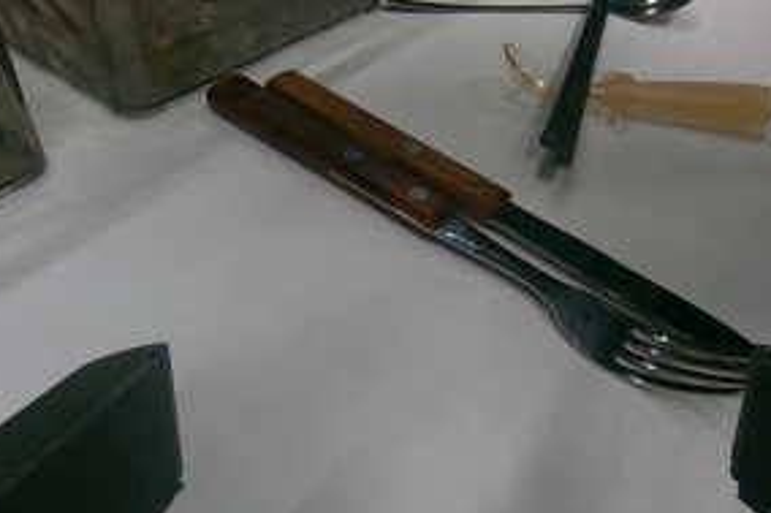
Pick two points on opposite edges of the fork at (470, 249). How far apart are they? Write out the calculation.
Real size ≈ 18.9 cm
Edge pixels: (210, 102), (722, 392)
Size in pixels = √((722 − 210)² + (392 − 102)²) = 588 px
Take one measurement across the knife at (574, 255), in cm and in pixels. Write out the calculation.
Real size ≈ 17.8 cm
Edge pixels: (280, 75), (736, 354)
Size in pixels = √((736 − 280)² + (354 − 75)²) = 535 px
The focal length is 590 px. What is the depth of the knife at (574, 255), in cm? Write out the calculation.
Distance = focal length × real size / size in pixels = 590 × 17.8 / 535 = 19.6 cm
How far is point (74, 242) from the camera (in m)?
0.17
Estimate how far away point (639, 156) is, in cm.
23.6
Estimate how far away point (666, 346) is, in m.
0.17
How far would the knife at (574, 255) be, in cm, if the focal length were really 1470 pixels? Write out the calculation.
Distance = focal length × real size / size in pixels = 1470 × 17.8 / 535 = 48.9 cm
